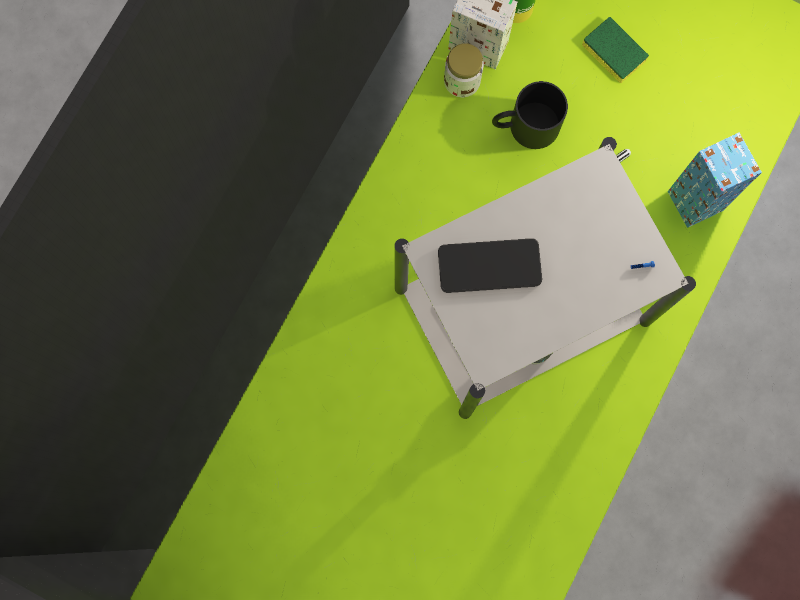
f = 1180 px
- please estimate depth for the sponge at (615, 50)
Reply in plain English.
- Looks like 2.04 meters.
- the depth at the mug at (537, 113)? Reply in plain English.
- Looks like 2.04 meters.
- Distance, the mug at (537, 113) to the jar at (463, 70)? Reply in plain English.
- Approximately 0.17 meters.
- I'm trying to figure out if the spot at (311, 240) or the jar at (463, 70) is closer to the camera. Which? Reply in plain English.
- The jar at (463, 70), by the look of it.
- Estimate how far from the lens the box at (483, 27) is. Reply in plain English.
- 1.92 meters.
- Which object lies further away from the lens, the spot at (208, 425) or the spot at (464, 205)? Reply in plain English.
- Farther: the spot at (208, 425)
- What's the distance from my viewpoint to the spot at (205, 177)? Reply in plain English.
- 2.06 meters from the camera.
